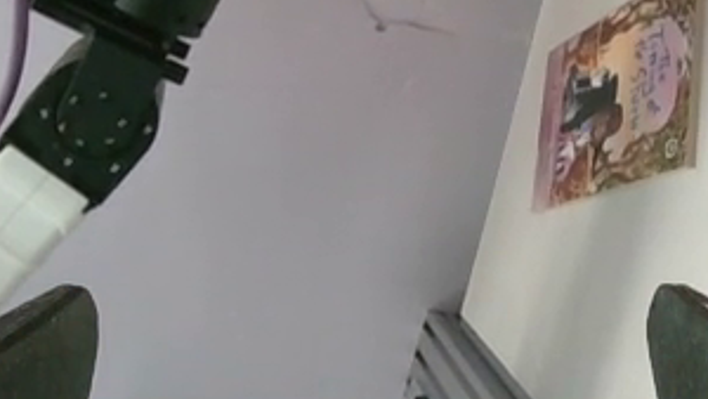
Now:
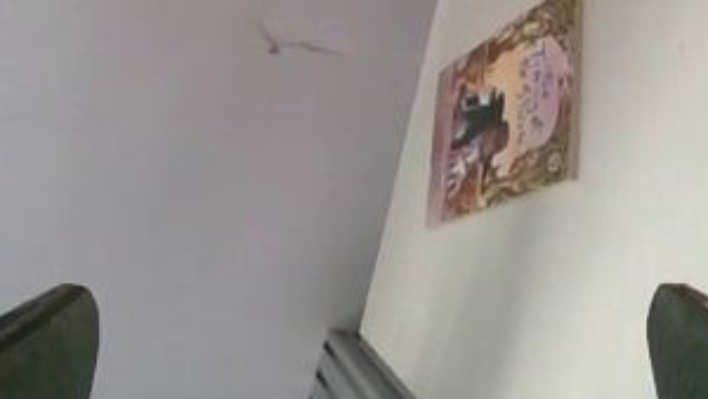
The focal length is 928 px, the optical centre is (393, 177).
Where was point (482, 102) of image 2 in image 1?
[594, 84]
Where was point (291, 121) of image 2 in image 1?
[397, 100]
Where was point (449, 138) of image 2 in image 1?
[558, 120]
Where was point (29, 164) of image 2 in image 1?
hidden
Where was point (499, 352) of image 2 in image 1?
[606, 340]
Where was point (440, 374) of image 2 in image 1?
[543, 359]
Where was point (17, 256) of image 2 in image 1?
[129, 227]
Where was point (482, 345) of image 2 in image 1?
[588, 332]
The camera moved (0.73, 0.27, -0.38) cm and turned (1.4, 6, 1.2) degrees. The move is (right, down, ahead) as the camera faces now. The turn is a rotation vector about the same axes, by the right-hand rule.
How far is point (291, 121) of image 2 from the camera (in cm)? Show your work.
Same point in image 1: (397, 100)
Lens distortion: small
Without the rotation = (397, 100) rotated by (-1.4, -6, -1.2) degrees = (298, 123)
Disparity in x = 298 - 291 = 7 px, too small to triangulate
Depth ~ 85.4 cm
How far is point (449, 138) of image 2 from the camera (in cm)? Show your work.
Same point in image 1: (558, 120)
Lens distortion: small
Without the rotation = (558, 120) rotated by (-1.4, -6, -1.2) degrees = (458, 141)
Disparity in x = 458 - 449 = 9 px, too small to triangulate
Depth ~ 70.9 cm
